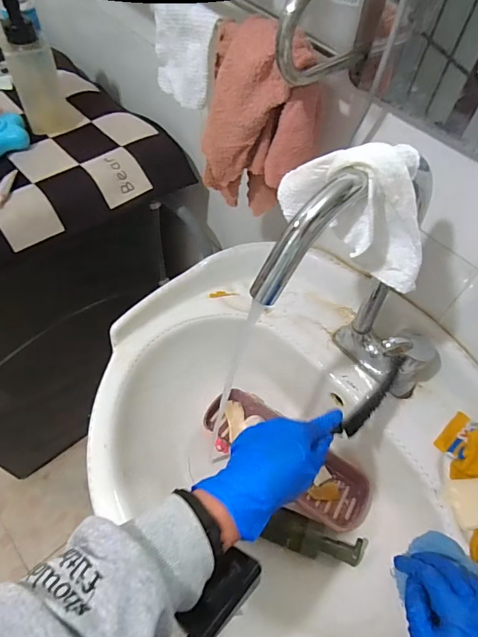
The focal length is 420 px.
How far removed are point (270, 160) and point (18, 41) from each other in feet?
1.509

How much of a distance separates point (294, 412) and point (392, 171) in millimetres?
467

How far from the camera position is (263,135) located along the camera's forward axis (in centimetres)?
45.3

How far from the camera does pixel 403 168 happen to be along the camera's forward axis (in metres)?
0.296

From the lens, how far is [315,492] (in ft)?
1.922

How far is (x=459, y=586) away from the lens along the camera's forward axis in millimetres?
383

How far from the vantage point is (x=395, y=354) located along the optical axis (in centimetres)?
49.5

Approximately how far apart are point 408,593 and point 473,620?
62 mm

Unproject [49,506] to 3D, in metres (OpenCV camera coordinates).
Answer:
(-0.549, 0.545, 1.206)

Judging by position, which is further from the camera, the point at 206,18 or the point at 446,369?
the point at 446,369

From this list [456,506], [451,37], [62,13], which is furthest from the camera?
[451,37]

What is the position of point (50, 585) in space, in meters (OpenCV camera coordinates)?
(-0.115, 0.163, 0.254)

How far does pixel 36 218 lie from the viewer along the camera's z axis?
2.069 ft

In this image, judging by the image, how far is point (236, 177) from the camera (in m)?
0.503

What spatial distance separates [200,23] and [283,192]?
0.819 ft

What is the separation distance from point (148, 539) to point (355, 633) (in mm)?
325

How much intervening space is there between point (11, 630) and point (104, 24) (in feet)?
3.646

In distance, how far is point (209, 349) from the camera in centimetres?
63.7

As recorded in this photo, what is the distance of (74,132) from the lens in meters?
0.735

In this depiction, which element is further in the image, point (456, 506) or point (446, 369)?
point (446, 369)

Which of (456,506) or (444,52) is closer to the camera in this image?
(456,506)

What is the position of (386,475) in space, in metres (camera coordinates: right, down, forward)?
(0.198, 0.210, 0.556)

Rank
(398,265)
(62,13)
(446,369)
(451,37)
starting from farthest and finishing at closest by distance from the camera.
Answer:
(451,37) > (62,13) > (446,369) > (398,265)
